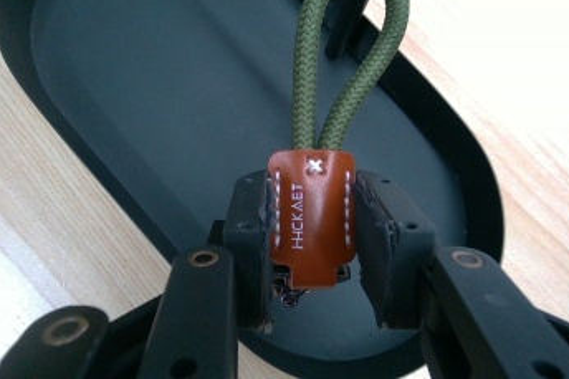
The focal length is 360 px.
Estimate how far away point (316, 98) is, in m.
0.207
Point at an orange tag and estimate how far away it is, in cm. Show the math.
Pixel: (313, 174)
Opposite edges: (311, 149), (311, 287)
Size in the image = 287 - 149 = 138 px
True size ≈ 3.7 cm
Distance = focal length · true size / size in the image = 360 · 3.7 / 138 = 9.7 cm
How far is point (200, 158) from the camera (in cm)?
19.8
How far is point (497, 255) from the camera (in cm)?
17.4
